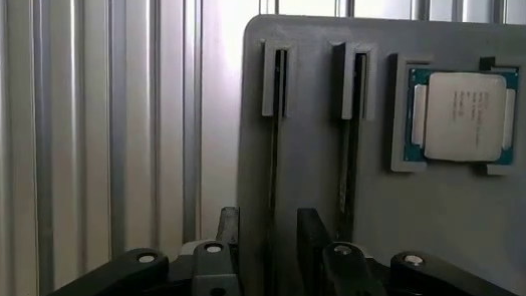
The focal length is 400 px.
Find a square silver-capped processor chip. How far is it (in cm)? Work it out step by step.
Position in the image: (466, 101)
Endpoints: (462, 160), (468, 72)
Size in pixels = sqrt((468 - 462)^2 + (160 - 72)^2) = 88 px
Real size ≈ 4.2 cm
Depth = focal length * real size / size in pixels = 400 * 4.2 / 88 = 19.1 cm
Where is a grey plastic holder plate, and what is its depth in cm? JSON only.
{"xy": [484, 222], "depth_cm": 20.3}
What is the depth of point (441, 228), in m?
0.203
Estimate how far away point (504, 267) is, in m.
0.204
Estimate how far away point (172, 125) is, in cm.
20.9
